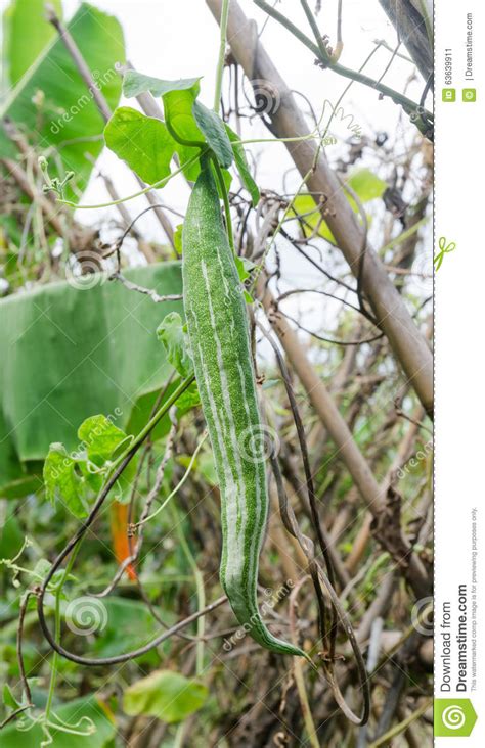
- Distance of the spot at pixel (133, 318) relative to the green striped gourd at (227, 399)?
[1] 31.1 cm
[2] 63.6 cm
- [2] 63.6 cm
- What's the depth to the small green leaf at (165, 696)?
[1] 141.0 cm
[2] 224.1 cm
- [1] 141.0 cm
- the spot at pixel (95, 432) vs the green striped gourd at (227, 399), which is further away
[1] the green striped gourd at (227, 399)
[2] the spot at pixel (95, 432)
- [2] the spot at pixel (95, 432)
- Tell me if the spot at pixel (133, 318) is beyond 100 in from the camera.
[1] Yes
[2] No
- [2] No
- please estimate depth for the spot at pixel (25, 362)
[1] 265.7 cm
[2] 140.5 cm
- [2] 140.5 cm
